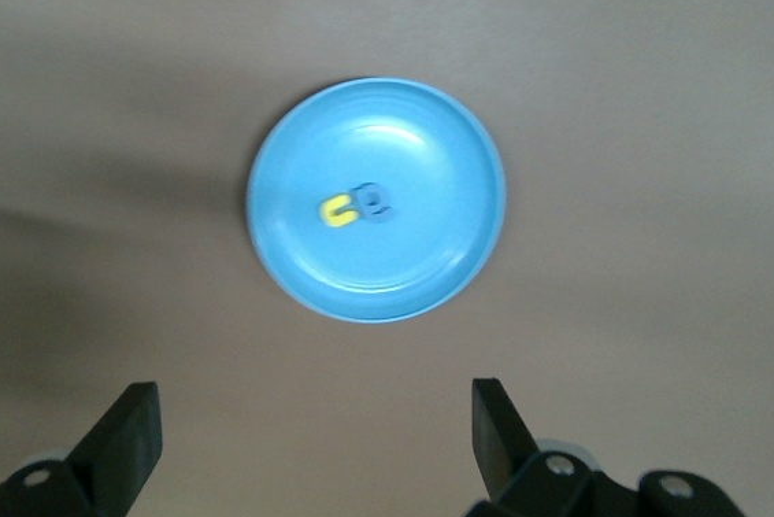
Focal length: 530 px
Q1. Based on this wrist cam shot, is the blue plate at column 374, row 202 left of where the TCP is now?
A1. no

Q2. How far forward along the gripper's axis does the blue plate at column 374, row 202 sit relative to the gripper's fingertips?
A2. 26.6cm

